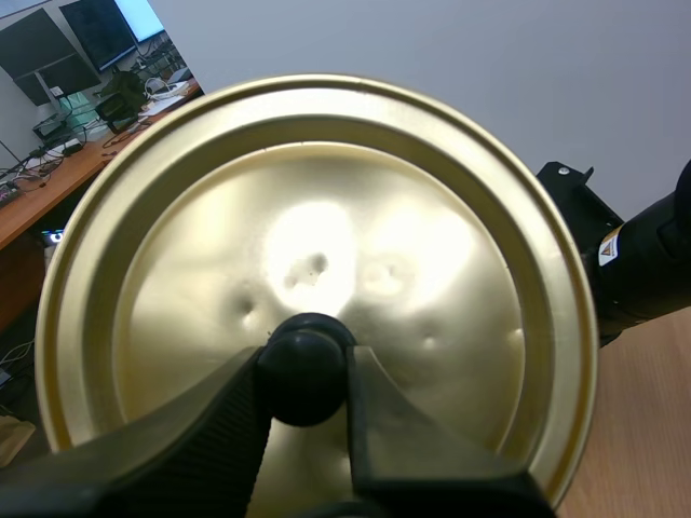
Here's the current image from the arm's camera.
Query: Okay, the surface at (568, 90) versus the surface at (466, 145): which one's closer to the camera?
Result: surface at (466, 145)
Query: What's the 3D distance the surface at (147, 33) to the surface at (466, 145) (centimetres)? Leave out the unit.
Result: 342.6
Query: Which one is closer to the lens, the surface at (551, 58) or the surface at (147, 33), in this image?
Result: surface at (551, 58)
Query: Which is further into the scene, the surface at (471, 95) or the surface at (550, 442)?
Result: surface at (471, 95)
